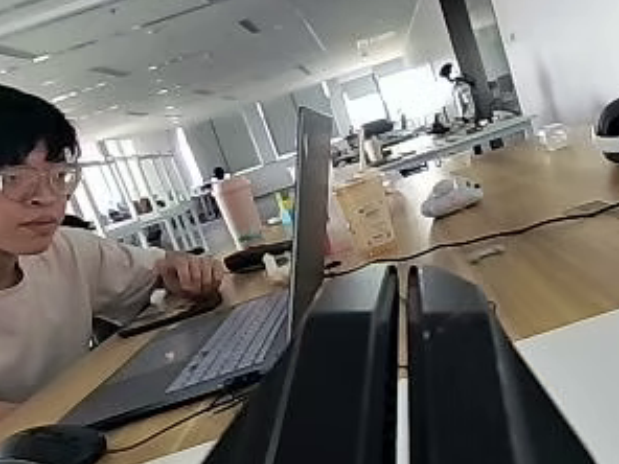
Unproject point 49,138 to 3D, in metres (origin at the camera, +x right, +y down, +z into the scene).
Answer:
(-0.338, -0.122, 0.924)

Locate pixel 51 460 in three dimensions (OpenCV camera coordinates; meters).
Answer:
(-0.200, 0.182, 0.538)

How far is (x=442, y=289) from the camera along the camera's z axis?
8.5 cm

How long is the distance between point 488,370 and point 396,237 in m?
0.957

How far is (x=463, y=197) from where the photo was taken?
41.76 inches

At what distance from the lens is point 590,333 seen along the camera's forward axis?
41.1 centimetres

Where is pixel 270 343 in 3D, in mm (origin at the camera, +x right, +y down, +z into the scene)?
(-39, 118, 676)

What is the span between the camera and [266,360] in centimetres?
62.0

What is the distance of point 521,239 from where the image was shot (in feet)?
2.440

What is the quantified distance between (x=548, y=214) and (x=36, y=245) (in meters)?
0.699

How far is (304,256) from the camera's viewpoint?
2.148ft

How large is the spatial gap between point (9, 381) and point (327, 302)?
94.1 cm

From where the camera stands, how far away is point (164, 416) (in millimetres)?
588

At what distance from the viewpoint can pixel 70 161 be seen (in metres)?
0.943

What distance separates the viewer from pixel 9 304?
93.6 centimetres
